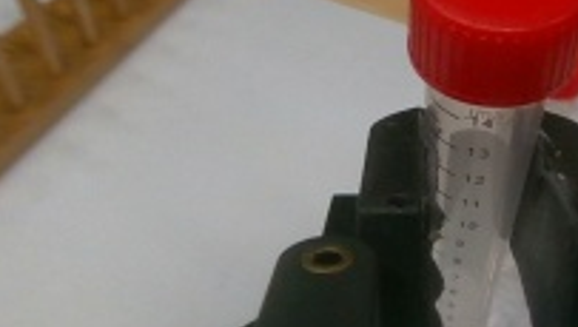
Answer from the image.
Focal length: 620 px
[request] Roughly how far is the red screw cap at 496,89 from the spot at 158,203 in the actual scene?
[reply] 27.6 centimetres
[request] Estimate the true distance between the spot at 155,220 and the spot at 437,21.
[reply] 27.0 centimetres
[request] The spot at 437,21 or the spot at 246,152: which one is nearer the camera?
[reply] the spot at 437,21
